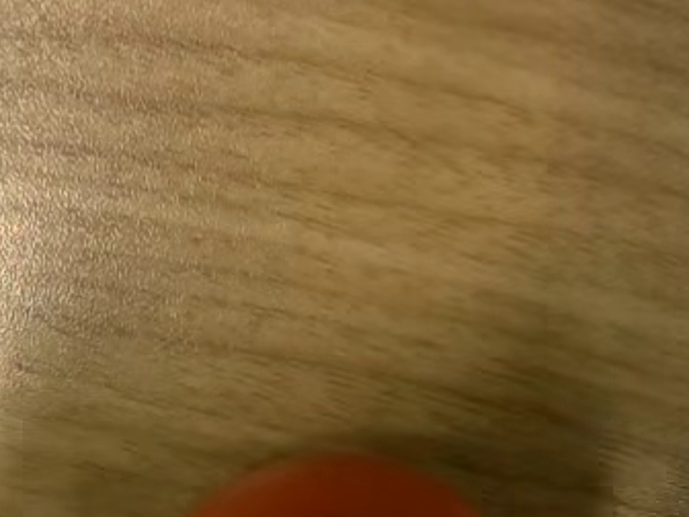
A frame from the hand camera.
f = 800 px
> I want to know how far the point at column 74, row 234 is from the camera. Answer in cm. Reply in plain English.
The point at column 74, row 234 appears at a camera distance of 8.5 cm.
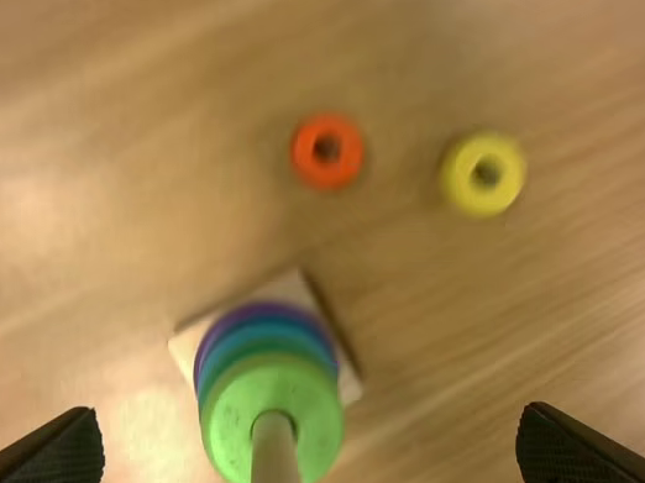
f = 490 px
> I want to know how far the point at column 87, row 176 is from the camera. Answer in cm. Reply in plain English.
The point at column 87, row 176 appears at a camera distance of 27.8 cm.
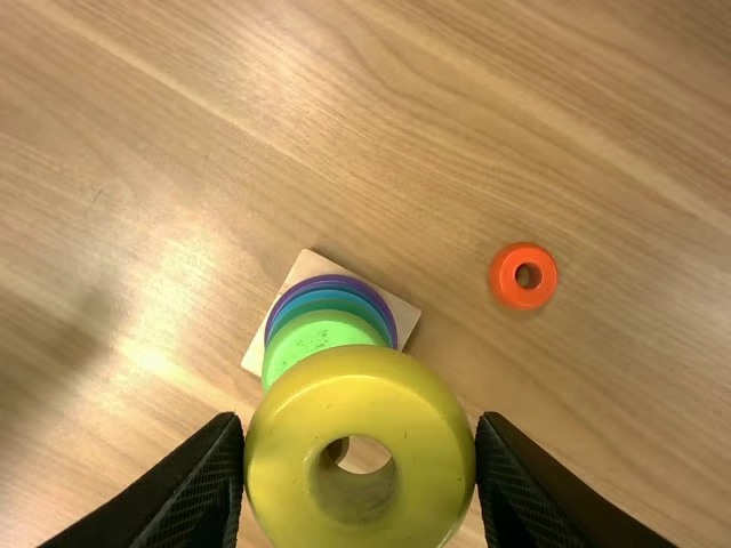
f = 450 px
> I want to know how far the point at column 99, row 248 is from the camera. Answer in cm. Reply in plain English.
The point at column 99, row 248 appears at a camera distance of 28.7 cm.
